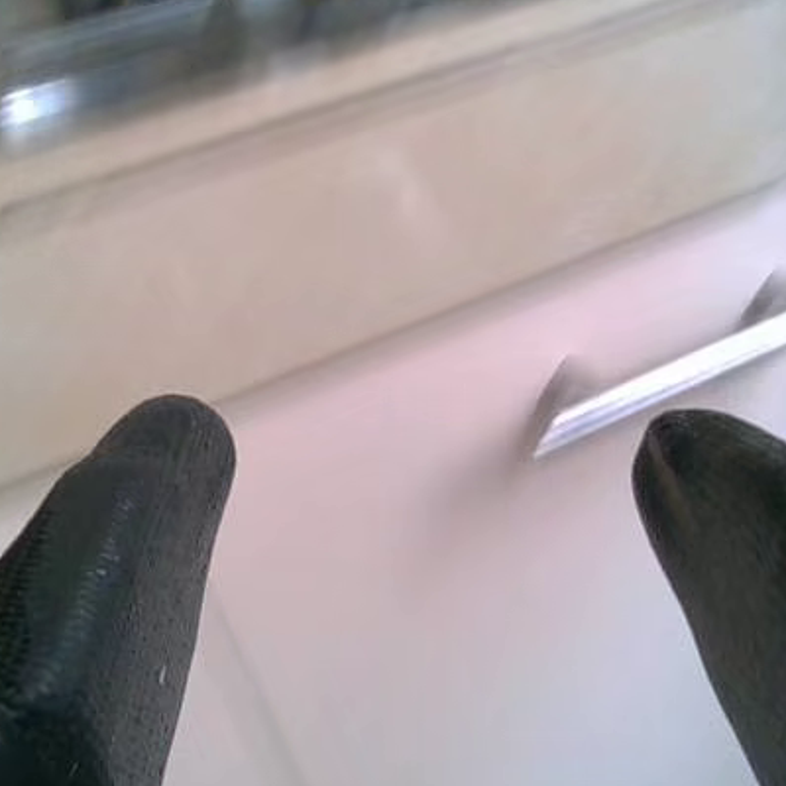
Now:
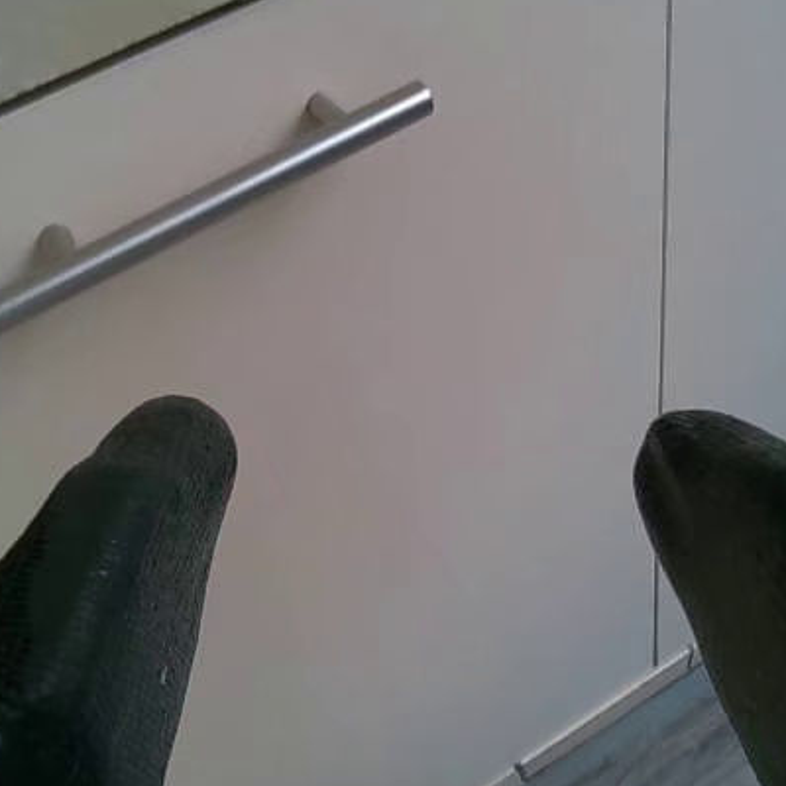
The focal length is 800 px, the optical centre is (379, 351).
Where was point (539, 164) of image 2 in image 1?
out of view
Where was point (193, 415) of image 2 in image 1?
on the gripper
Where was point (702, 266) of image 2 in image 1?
out of view
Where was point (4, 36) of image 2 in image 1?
out of view
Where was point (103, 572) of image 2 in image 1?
on the gripper
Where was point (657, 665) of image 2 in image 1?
out of view
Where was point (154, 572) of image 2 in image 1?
on the gripper
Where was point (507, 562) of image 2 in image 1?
out of view
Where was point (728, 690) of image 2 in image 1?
on the gripper
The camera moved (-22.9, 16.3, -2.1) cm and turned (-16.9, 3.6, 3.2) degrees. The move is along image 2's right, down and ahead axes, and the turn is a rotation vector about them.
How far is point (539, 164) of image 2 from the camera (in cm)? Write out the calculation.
Same point in image 1: out of view, so can't triangulate
Estimated depth ≈ 31.2 cm
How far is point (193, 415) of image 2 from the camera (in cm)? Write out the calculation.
Same point in image 1: it moves with the camera, so can't triangulate
Estimated depth ≈ 9.7 cm
